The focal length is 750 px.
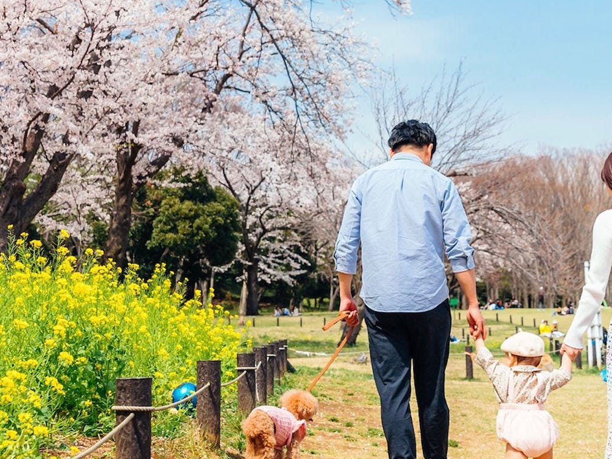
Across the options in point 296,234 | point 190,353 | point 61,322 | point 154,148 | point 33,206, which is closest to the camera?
point 61,322

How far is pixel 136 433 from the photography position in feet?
10.2

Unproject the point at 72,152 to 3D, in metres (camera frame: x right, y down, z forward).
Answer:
(-3.76, -1.24, 12.24)

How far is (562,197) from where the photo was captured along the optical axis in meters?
33.6

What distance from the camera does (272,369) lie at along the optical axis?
8.22 meters

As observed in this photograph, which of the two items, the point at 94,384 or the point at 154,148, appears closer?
the point at 94,384

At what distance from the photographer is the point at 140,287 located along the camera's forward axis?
276 inches

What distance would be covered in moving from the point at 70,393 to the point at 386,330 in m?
1.70

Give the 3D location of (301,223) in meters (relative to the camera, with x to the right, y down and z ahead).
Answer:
(-0.20, -0.29, 35.40)

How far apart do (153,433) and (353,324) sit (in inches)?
52.0

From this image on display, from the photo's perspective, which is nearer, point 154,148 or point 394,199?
point 394,199

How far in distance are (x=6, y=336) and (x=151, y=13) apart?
9822mm

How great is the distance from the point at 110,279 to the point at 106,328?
3042 mm

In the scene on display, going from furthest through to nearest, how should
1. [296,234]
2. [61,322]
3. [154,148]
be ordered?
1. [296,234]
2. [154,148]
3. [61,322]

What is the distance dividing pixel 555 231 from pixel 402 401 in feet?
98.1

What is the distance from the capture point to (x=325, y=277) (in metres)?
45.4

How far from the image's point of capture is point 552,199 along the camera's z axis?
110 feet

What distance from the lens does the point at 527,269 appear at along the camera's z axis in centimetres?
2270

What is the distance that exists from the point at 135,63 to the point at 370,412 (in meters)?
8.04

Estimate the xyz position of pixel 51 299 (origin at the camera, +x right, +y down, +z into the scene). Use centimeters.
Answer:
(-152, 42, 451)

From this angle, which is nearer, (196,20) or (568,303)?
(196,20)

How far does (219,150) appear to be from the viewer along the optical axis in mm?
17205

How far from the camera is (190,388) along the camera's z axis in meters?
4.98
